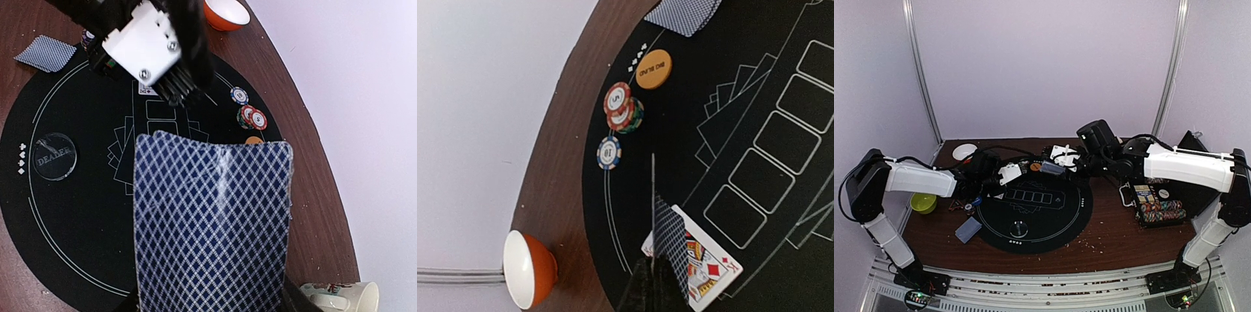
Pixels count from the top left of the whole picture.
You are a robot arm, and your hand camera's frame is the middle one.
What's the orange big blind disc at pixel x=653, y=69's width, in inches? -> roughly 1.9 inches
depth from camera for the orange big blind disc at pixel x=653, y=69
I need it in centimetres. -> I'd estimate 26.9 centimetres.
